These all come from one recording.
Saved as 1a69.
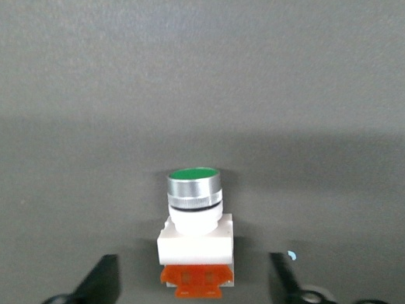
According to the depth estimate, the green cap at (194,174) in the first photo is 15.3 cm from the camera.
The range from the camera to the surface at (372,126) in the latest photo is 15.1 cm.
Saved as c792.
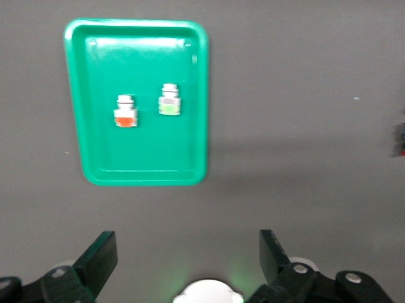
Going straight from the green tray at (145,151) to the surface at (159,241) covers 24.0 cm.
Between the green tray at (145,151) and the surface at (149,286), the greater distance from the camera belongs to the surface at (149,286).
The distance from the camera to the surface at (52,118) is 51.9 cm.
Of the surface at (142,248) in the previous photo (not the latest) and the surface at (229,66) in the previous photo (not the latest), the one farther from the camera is the surface at (142,248) in the previous photo (not the latest).
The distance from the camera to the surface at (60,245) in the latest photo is 61.4 cm.
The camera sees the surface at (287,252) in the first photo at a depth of 17.1 cm.
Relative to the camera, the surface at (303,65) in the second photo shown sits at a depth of 50.7 cm.
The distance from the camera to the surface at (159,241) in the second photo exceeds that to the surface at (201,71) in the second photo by 14.7 cm.
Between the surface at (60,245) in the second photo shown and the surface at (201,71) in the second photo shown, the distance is 55.1 cm.
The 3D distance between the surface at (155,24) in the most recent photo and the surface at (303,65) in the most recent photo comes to 30.8 cm.
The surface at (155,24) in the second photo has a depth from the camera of 45.3 cm.
